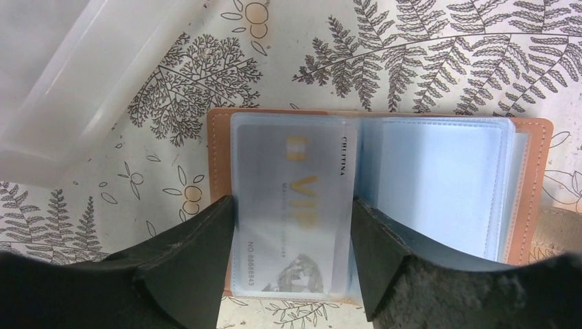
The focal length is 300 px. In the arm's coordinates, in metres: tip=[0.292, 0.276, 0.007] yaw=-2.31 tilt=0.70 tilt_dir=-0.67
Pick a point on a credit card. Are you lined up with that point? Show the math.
Credit card: at (294, 150)
Spot straight below the gripper: (292, 204)
Error right in the image ≈ 0.002 m
Error up in the image ≈ 0.029 m
Image right, in the arm's axes = (cos(yaw), sin(yaw)) = (cos(-2.31), sin(-2.31)) = (-0.674, -0.739)
Image up, in the arm's axes = (-sin(yaw), cos(yaw)) = (0.739, -0.674)
Move = error right · image right + error up · image up = 0.002 · (-0.674, -0.739) + 0.029 · (0.739, -0.674) = (0.020, -0.021) m
Target = tip + move = (0.292, 0.276) + (0.020, -0.021) = (0.312, 0.255) m
Length of the move = √(0.020² + (-0.021)²) = 0.029 m
Lined up (within 0.02 m)? 0.029 ≥ 0.02, so no
